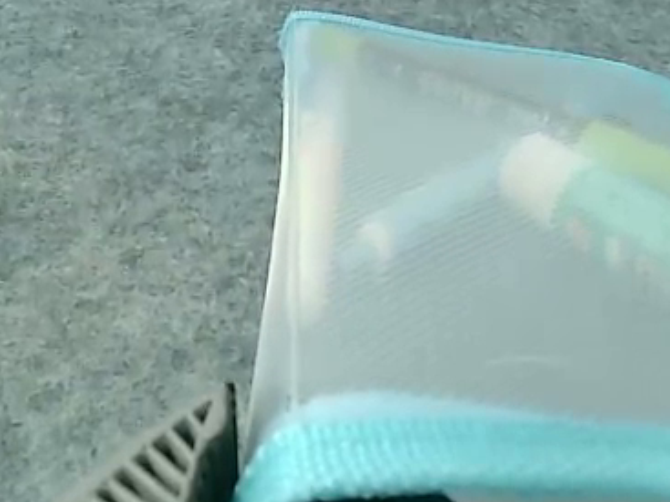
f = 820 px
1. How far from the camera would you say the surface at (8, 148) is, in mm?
253
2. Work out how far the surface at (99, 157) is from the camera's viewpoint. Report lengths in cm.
25.0
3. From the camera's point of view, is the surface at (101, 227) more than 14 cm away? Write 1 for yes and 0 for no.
1
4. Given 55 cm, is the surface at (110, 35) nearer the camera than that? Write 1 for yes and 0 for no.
1
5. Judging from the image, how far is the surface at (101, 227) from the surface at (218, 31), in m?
0.086
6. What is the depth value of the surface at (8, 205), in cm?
24.1
